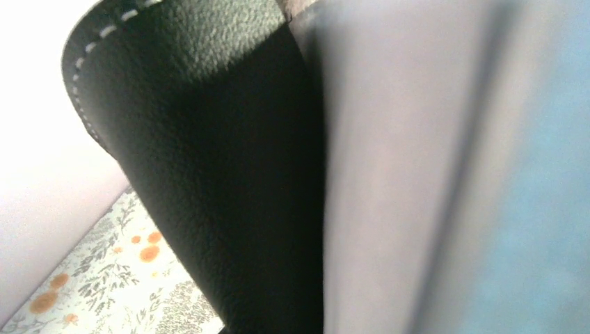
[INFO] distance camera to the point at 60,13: 51.9 cm
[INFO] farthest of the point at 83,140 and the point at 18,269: The point at 83,140
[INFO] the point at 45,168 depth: 53.4 cm
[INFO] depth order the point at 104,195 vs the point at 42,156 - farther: The point at 104,195
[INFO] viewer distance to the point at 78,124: 58.8 cm
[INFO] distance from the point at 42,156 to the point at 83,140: 8.9 cm
